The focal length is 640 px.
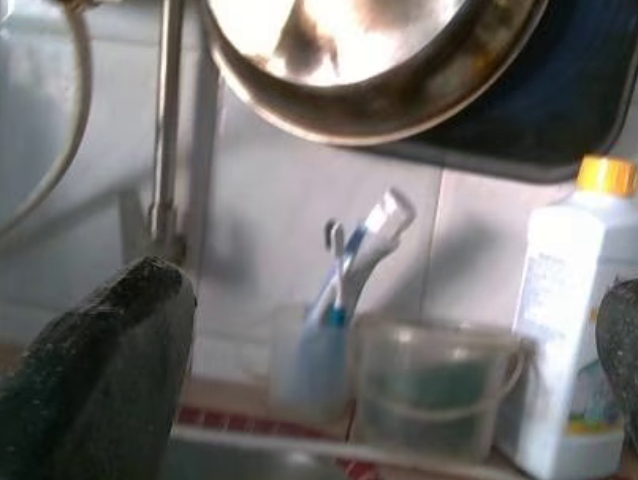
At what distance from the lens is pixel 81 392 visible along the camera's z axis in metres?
0.065

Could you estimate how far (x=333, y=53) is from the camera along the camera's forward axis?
0.433 meters

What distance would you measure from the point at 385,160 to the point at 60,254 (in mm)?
287

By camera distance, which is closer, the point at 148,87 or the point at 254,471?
the point at 254,471

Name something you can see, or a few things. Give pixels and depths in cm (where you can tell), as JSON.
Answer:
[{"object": "clear tub", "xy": [436, 388]}, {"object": "white bottle", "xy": [573, 331], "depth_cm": 41.2}, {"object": "toothbrush cup", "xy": [320, 355], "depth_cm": 47.2}]

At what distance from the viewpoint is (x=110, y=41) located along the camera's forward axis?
529 mm

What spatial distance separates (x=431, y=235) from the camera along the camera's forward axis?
0.514 m

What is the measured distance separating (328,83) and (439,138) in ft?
0.300

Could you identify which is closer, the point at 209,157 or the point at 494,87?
the point at 494,87

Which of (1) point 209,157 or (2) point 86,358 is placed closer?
(2) point 86,358

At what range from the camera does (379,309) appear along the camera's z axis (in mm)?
527

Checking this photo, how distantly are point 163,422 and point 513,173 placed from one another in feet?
1.453

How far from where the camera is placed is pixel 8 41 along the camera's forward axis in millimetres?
541

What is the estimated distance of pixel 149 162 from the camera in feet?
1.756

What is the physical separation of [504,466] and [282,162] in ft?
0.938

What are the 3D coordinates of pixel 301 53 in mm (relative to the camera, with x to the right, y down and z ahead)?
(-12, -128, 441)

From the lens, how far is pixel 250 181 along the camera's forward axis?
1.728 feet

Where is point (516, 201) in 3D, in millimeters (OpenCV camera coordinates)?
(157, -30, 502)
